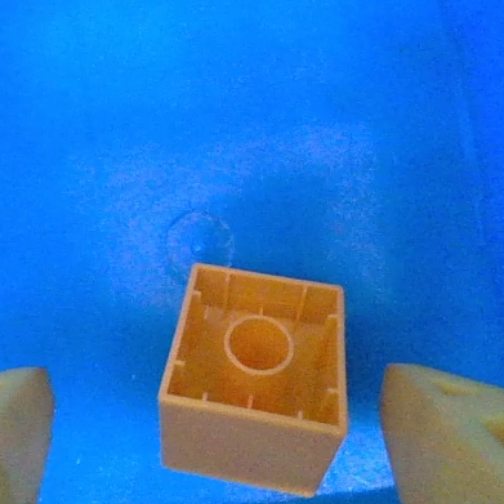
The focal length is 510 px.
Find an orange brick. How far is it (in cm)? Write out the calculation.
Location: (255, 391)
Opposite edges: (241, 482), (275, 276)
Size in pixels = sqrt((275 - 241)^2 + (482 - 276)^2) = 209 px
True size ≈ 3.8 cm
Depth = focal length * true size / size in pixels = 510 * 3.8 / 209 = 9.3 cm
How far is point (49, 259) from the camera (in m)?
0.12
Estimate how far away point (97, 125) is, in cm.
12.1
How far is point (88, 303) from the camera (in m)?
0.12
